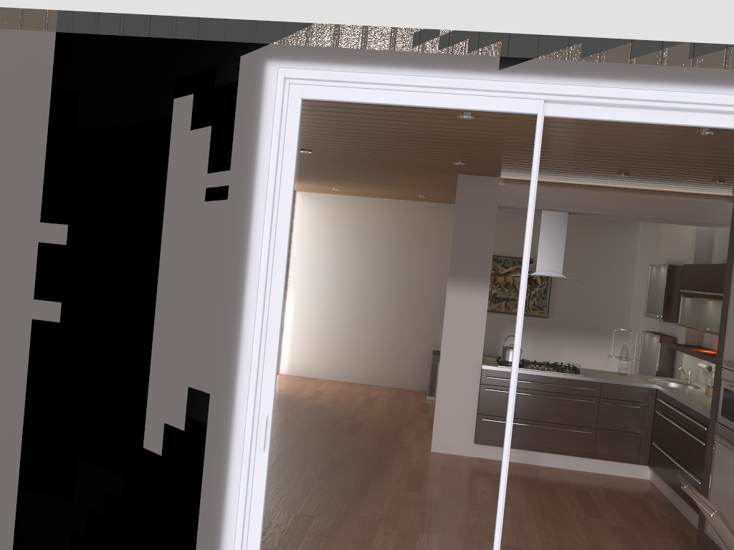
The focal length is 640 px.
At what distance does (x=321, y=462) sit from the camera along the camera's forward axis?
18.1ft

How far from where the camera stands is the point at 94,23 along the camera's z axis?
114 inches

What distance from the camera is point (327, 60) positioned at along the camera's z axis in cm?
276

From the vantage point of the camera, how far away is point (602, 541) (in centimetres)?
442

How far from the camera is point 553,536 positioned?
4.43m

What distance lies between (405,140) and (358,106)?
3.20 feet

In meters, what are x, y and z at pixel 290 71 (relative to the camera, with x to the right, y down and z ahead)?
(-0.33, -0.89, 2.79)

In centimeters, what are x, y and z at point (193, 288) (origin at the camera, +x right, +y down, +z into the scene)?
(-78, 6, 285)

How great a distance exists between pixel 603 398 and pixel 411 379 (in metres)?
3.61

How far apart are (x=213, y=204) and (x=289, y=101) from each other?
22.4 inches

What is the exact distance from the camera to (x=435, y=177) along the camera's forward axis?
21.4ft

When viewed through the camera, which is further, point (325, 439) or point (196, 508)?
point (325, 439)

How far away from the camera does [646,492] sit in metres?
5.57

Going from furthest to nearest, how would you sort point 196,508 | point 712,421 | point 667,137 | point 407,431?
1. point 407,431
2. point 712,421
3. point 667,137
4. point 196,508

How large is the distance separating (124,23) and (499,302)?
6926mm

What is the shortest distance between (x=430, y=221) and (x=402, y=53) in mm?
6395

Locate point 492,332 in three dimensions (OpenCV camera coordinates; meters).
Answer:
(1.78, 0.82, 8.98)

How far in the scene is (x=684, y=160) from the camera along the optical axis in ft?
14.6

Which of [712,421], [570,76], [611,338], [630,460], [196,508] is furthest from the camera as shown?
[611,338]

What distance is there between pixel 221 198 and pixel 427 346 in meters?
6.59

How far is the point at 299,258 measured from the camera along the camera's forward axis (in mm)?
9311

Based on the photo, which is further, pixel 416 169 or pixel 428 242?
pixel 428 242

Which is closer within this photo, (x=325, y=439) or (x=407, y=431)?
(x=325, y=439)
